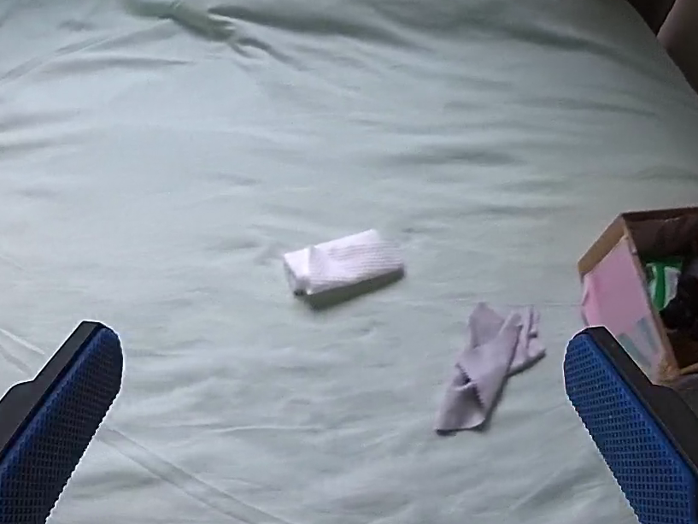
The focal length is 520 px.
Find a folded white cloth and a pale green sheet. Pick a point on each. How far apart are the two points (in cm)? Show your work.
Folded white cloth: at (343, 267), depth ~ 52.1 cm
Pale green sheet: at (90, 169), depth ~ 55.1 cm
Gap across the image ~ 30.9 cm
Depth gap = 55.1 - 52.1 = 3.0 cm
Total distance = sqrt(gap across the image**2 + depth gap**2) = sqrt(30.9**2 + 3.0**2) = 31.0 cm
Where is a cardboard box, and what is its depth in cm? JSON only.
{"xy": [607, 250], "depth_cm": 50.0}
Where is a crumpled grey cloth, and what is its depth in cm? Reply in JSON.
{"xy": [489, 366], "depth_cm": 49.2}
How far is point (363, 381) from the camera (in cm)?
47.0
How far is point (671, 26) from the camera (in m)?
0.939
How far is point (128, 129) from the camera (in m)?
0.594
